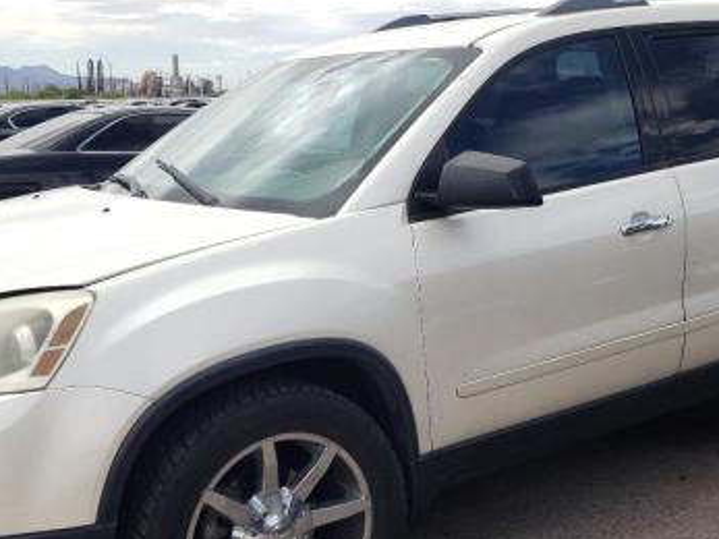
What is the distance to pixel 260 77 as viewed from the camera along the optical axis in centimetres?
465

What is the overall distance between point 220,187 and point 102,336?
3.40ft

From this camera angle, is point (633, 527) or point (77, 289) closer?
point (77, 289)

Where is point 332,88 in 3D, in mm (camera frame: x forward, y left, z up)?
(4080, 94, 630)

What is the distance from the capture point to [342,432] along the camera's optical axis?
3.19 metres

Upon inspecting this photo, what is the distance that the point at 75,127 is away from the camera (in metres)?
11.3

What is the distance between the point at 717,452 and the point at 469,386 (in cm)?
191

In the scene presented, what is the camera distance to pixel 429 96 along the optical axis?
3.69 metres

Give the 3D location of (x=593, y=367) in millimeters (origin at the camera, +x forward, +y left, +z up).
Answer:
(3854, -778, -327)

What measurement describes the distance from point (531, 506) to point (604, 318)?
0.96 meters

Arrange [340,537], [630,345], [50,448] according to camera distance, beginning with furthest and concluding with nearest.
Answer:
[630,345], [340,537], [50,448]

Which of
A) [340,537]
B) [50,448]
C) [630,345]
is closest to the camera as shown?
[50,448]

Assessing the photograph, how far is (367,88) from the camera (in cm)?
394

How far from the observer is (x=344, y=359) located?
3268 mm

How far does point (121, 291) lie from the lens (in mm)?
2932

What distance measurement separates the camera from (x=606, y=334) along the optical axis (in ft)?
12.7

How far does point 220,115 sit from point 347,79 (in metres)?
0.64

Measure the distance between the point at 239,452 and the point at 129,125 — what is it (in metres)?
9.05

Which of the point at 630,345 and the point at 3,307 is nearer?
the point at 3,307

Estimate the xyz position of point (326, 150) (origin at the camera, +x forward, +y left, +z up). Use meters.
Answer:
(3.72, 0.11, 0.38)

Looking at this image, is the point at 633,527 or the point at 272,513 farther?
the point at 633,527

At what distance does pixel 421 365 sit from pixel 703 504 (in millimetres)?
1601

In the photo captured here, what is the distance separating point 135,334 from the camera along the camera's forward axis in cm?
289
